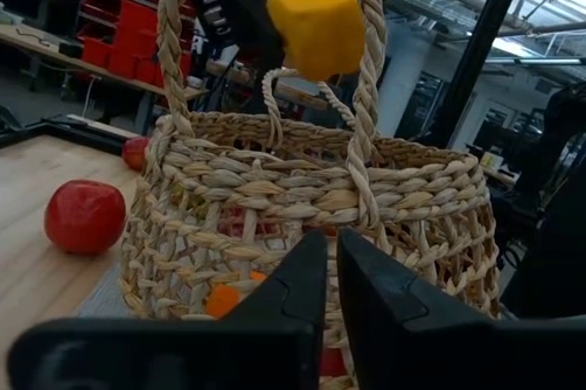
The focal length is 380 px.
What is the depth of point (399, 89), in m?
4.99
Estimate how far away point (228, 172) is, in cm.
17.9
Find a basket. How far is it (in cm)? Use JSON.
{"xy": [220, 158], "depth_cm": 18.4}
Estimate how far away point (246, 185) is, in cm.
17.7
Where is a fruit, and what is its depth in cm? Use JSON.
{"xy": [133, 148], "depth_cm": 66.8}
